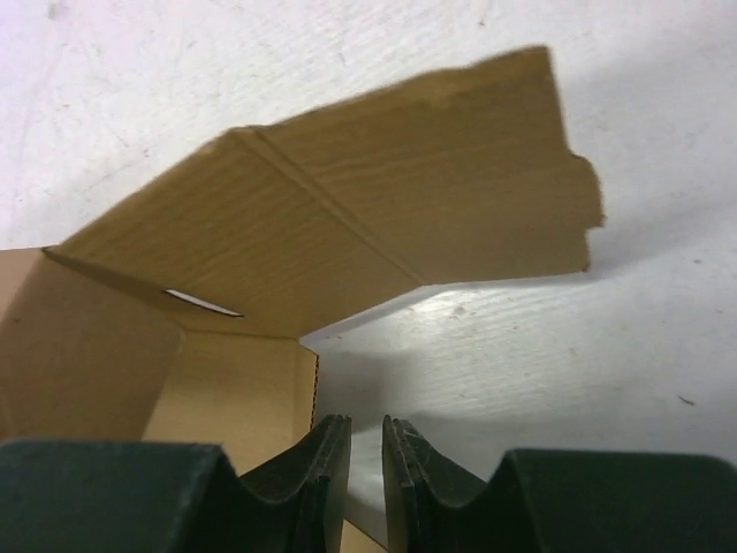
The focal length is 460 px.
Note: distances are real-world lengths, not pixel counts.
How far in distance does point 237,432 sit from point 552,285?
0.130 m

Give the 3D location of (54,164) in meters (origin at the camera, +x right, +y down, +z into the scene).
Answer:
(-0.187, -0.066, 0.269)

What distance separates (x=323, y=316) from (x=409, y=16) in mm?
120

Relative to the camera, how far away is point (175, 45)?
231 mm

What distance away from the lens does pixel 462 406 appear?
0.507 feet

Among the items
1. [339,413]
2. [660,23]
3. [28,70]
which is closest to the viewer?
[660,23]

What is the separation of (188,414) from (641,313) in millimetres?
168

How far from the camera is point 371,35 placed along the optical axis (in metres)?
0.182

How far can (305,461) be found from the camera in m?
0.087

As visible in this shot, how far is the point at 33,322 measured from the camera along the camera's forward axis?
96 millimetres

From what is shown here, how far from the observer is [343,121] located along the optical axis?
7.4 centimetres

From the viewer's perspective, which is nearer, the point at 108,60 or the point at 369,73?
the point at 369,73

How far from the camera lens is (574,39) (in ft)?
0.485

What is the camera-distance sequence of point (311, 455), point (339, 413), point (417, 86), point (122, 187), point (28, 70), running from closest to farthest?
point (417, 86) < point (311, 455) < point (339, 413) < point (122, 187) < point (28, 70)

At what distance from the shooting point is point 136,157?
237 mm

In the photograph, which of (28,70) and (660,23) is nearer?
(660,23)

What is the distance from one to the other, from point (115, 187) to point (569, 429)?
243 mm

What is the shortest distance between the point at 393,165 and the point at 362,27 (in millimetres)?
128

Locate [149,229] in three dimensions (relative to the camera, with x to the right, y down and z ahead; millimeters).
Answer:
(-47, -10, 98)

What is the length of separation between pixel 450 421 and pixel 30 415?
4.69 inches

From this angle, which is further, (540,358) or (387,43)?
(387,43)

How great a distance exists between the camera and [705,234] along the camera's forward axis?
5.06 inches

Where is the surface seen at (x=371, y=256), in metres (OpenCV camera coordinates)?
(0.001, -0.005, 0.124)
